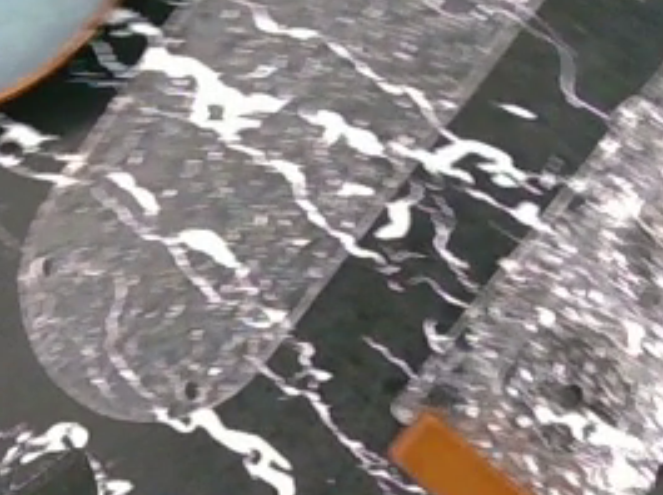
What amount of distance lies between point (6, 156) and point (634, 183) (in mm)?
274

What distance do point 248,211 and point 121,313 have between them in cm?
6.9

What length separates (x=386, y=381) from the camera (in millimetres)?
374

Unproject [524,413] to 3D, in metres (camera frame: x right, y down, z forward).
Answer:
(0.059, 0.051, 0.292)

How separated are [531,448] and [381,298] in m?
0.11

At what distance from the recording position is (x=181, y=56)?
41.8cm

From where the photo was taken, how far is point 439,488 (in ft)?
0.93

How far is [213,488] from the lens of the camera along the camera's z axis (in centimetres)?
38.7

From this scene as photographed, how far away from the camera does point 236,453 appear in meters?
0.39

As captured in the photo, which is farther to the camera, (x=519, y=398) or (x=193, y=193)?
(x=193, y=193)

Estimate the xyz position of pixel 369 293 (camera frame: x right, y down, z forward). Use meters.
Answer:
(0.015, 0.018, 0.381)

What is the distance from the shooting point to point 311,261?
0.39 meters

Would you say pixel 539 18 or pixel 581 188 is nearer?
pixel 581 188

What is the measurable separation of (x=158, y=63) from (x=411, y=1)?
10.9 centimetres

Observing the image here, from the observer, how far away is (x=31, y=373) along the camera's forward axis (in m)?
0.42

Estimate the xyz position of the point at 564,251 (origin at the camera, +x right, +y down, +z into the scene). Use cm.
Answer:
(7.1, 0.1, 29.4)

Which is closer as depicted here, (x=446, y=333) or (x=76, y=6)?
(x=446, y=333)

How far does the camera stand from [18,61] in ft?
1.37

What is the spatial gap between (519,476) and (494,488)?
0.01m

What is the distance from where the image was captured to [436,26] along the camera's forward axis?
1.277ft

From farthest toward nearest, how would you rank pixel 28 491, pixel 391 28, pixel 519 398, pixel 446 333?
pixel 391 28, pixel 446 333, pixel 519 398, pixel 28 491

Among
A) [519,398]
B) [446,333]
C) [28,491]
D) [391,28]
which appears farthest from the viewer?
[391,28]

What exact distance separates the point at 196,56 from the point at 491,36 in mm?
122
